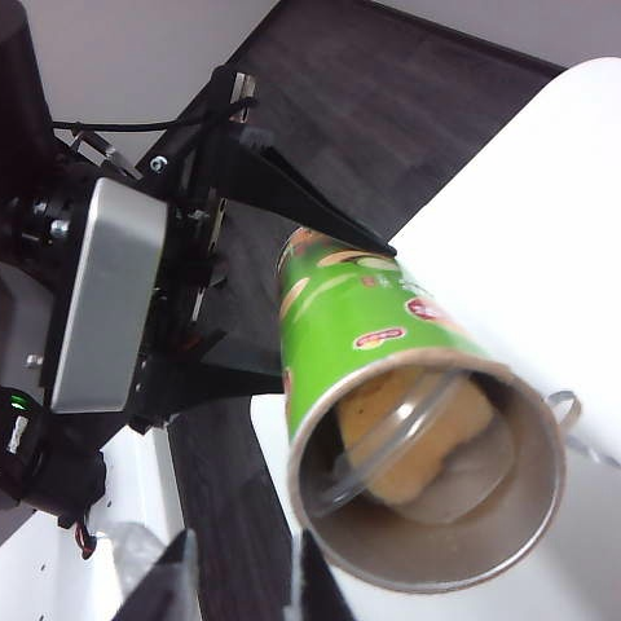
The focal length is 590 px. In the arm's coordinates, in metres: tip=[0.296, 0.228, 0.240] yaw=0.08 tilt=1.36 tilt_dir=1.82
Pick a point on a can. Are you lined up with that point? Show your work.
Can: at (359, 322)
Spot straight below the gripper: below the image
Error right in the image: about 0.000 m
Error up in the image: about 0.075 m
Image right, in the arm's axes = (cos(yaw), sin(yaw)) = (cos(0.08), sin(0.08)) = (0.997, 0.080)
Image up, in the arm's axes = (-sin(yaw), cos(yaw)) = (-0.080, 0.997)
Move = error right * image right + error up * image up = 0.000 * (0.997, 0.080) + 0.075 * (-0.080, 0.997) = (-0.006, 0.075) m
New position = tip + move = (0.296, 0.228) + (-0.006, 0.075) = (0.290, 0.303) m
Length of the move = sqrt((-0.006)^2 + 0.075^2) = 0.075 m
Lined up (within 0.02 m)? 0.075 >= 0.02, so no
